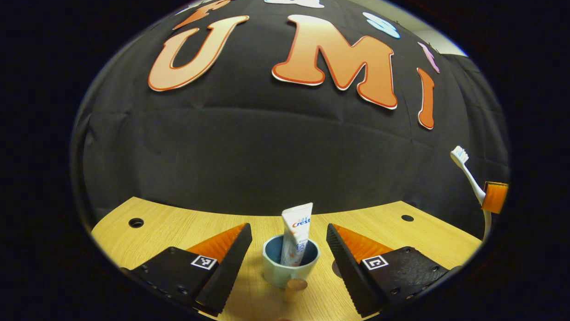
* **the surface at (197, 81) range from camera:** 0.27 meters
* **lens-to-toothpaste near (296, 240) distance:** 0.15 meters
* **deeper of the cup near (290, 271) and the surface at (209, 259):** the cup near (290, 271)
